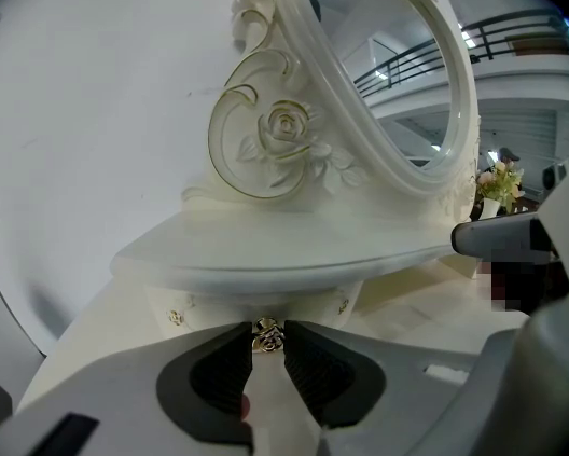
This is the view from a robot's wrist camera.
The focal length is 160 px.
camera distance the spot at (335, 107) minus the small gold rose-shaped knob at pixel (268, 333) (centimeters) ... 7.8
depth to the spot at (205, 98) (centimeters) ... 17.0
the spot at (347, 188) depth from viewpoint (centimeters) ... 22.0
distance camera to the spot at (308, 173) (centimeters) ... 19.7
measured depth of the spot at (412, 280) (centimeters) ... 23.2
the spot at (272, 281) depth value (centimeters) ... 8.5
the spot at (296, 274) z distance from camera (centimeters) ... 8.5
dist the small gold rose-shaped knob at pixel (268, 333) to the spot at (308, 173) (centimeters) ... 17.6
